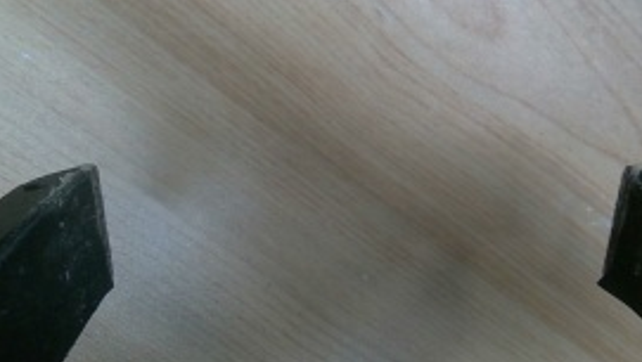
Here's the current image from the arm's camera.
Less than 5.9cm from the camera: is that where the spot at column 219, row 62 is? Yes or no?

no

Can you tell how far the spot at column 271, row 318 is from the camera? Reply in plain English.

Maybe 11.9cm.

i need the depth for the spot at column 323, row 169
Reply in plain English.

Approximately 10.9cm.

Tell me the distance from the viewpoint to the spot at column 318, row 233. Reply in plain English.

Maybe 11.3cm.

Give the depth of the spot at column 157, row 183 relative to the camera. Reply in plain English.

Close to 11.0cm.

